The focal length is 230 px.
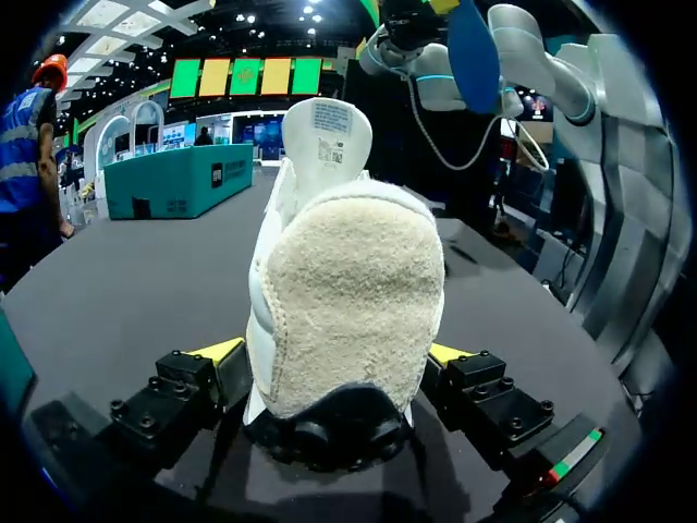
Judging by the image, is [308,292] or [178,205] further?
[178,205]

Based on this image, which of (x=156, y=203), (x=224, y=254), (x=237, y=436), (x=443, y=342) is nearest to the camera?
(x=237, y=436)

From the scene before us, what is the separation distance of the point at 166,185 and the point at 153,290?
0.900 feet

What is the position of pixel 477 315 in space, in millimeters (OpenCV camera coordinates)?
(141, 58, 201)

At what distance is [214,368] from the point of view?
0.238 feet

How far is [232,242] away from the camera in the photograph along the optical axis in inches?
11.83

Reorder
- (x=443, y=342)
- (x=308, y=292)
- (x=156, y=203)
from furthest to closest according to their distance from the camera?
(x=156, y=203), (x=443, y=342), (x=308, y=292)

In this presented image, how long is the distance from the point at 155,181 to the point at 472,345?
1.828 ft

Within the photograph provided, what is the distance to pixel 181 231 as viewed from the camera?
32.2 cm

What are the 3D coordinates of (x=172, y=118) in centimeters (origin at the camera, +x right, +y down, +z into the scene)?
(-451.1, -381.8, 410.6)

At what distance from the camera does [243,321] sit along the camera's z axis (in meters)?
0.172

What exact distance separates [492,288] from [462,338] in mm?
124

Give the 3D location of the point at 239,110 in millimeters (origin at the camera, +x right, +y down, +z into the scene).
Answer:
(-2633, -3902, 4712)

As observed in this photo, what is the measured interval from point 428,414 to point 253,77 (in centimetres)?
660.0

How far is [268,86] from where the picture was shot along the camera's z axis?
4485 mm

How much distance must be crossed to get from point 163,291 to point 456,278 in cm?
34.0

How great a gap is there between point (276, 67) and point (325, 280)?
21.960 ft

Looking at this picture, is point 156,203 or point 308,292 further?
point 156,203

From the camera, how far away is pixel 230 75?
394.3cm

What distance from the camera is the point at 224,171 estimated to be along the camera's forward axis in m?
0.474

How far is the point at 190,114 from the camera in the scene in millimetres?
4264

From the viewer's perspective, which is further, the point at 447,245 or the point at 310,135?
the point at 447,245

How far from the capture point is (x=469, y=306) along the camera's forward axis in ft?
0.703
